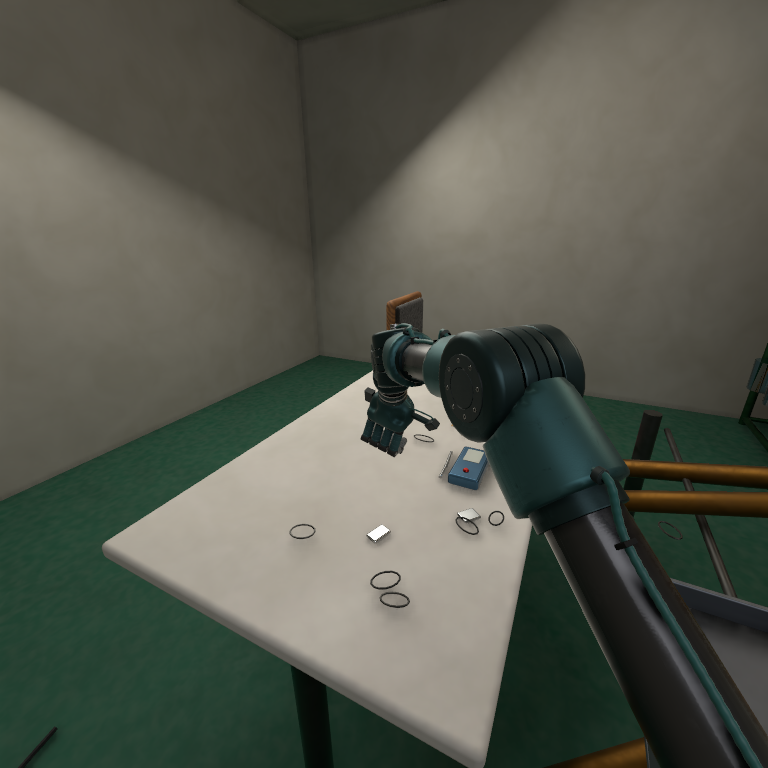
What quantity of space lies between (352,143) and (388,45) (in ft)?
2.60

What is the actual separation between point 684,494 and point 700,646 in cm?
111.3

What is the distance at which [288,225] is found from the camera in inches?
154.71

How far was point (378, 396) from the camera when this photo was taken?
0.79 metres

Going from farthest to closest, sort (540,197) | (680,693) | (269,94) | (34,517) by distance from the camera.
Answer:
(269,94)
(540,197)
(34,517)
(680,693)

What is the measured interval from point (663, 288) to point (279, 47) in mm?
3901

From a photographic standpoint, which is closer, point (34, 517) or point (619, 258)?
point (34, 517)

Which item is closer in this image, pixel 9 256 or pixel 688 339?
pixel 9 256

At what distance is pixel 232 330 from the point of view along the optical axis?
349.5 centimetres

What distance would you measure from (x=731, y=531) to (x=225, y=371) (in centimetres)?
364.6

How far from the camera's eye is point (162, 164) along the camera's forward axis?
106.61 inches

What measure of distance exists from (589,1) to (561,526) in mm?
3863

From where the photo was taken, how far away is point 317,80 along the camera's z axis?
367.7 centimetres

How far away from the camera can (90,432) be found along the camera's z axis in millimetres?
2561

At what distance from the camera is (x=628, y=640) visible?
0.26 metres

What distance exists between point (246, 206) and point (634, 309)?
341.8 cm

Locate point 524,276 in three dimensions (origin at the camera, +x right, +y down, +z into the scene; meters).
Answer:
(1.253, -0.959, 3.436)

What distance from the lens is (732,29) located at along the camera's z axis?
7.957 ft

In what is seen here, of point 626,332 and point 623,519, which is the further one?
point 626,332

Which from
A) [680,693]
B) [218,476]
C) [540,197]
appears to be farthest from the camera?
[540,197]

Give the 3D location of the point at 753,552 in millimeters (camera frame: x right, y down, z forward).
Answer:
(1729, 788, 1802)

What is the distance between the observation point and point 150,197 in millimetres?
2670

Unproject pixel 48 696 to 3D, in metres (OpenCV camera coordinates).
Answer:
(-1.100, 1.024, 1.262)
